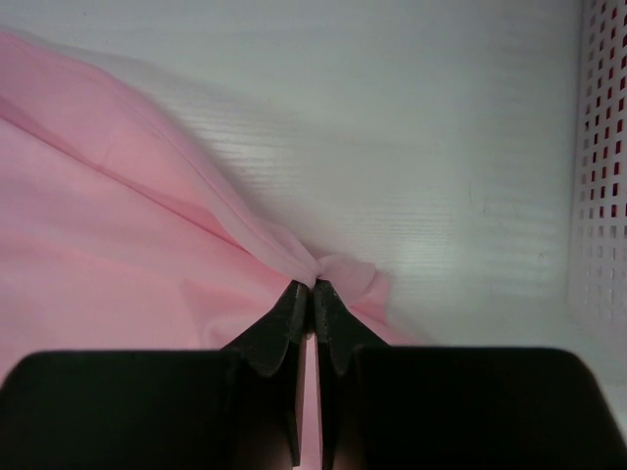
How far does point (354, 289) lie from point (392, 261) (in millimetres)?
31

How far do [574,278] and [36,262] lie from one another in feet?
1.134

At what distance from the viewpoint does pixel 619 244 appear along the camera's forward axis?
187 millimetres

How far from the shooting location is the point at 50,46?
0.824ft

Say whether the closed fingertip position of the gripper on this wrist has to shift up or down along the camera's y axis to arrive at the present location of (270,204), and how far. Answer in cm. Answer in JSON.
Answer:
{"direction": "up", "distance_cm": 4.0}

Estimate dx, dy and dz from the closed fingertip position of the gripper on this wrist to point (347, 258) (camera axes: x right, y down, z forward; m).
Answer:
(0.024, -0.004, 0.102)

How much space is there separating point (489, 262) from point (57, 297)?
286 millimetres

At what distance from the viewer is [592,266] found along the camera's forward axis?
0.213 meters

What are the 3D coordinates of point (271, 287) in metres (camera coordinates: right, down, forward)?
(-0.024, 0.034, 0.245)

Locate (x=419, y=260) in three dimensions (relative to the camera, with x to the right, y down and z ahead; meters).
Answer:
(0.071, 0.018, 0.251)

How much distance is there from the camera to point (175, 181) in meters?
0.249

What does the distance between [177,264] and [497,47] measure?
9.85 inches

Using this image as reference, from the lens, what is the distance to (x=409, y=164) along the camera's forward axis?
25.0 cm

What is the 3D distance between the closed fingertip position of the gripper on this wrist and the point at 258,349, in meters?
0.071

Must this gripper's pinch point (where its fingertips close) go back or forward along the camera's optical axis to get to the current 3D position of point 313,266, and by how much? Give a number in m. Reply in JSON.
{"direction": "forward", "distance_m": 0.097}

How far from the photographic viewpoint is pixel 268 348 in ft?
0.263

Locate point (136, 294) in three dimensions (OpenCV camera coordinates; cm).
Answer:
(-11.4, 4.0, 25.3)

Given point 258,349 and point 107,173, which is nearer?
point 258,349

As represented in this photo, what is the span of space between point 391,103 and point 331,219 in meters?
0.085

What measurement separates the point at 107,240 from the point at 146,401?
0.821ft

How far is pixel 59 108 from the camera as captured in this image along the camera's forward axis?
252 millimetres

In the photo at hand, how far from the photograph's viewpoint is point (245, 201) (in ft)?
0.823

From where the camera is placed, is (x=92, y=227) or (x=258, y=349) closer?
(x=258, y=349)

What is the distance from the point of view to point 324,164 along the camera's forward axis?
0.250 m
